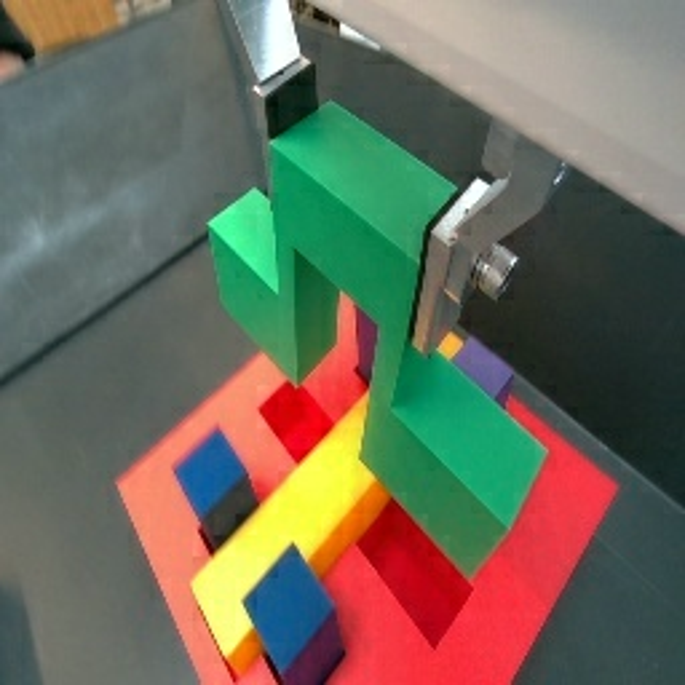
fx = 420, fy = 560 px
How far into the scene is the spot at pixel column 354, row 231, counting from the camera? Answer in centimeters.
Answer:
Roughly 12.9 cm from the viewpoint.
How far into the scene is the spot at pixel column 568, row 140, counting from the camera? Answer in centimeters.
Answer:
Roughly 6.7 cm from the viewpoint.
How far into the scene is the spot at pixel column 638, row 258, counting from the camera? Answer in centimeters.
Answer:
Roughly 27.0 cm from the viewpoint.
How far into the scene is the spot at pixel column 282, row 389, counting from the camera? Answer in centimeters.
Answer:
Roughly 31.7 cm from the viewpoint.
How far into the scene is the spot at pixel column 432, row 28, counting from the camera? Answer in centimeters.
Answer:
Roughly 7.4 cm from the viewpoint.
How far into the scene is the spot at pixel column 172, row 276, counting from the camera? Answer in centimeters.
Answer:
Roughly 47.8 cm from the viewpoint.
